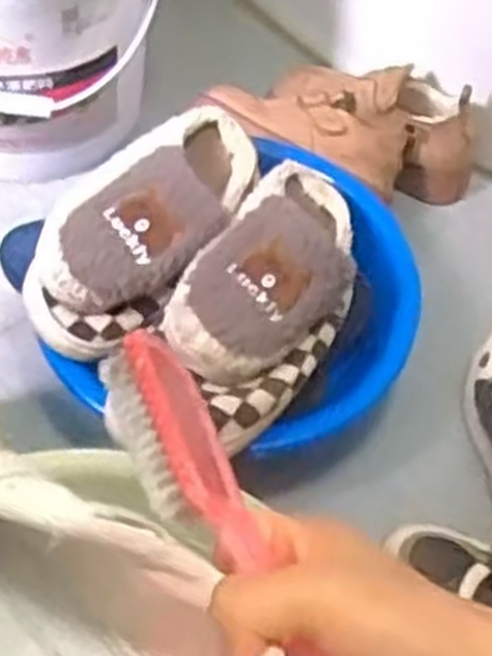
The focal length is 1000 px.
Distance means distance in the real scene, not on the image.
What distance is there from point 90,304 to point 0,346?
0.175 meters

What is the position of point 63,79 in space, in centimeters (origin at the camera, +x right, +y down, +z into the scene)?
(-17.9, -24.2, 94.3)

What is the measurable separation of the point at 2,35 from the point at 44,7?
51mm

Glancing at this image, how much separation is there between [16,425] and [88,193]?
21.4 cm

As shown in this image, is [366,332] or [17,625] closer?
[17,625]

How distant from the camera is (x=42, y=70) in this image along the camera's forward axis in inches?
36.41

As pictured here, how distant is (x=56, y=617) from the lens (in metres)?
0.400

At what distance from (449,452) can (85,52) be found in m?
0.502

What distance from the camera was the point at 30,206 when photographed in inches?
41.14

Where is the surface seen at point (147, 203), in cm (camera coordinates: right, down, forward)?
(-8.2, -10.3, 82.0)

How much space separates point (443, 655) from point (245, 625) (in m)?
0.060

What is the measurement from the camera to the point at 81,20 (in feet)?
2.974

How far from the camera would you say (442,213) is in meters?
1.077

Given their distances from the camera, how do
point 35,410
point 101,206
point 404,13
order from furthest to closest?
point 404,13, point 35,410, point 101,206

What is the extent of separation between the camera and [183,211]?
816 millimetres

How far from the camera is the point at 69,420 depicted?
0.920m

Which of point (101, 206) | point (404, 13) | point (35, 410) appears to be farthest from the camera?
point (404, 13)

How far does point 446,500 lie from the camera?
0.903 m

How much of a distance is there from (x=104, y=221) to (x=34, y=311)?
93 mm

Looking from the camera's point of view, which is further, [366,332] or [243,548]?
[366,332]

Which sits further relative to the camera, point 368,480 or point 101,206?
point 368,480

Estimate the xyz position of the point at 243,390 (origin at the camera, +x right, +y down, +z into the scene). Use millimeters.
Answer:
(-2, 46, 791)

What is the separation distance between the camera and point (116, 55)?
3.148ft
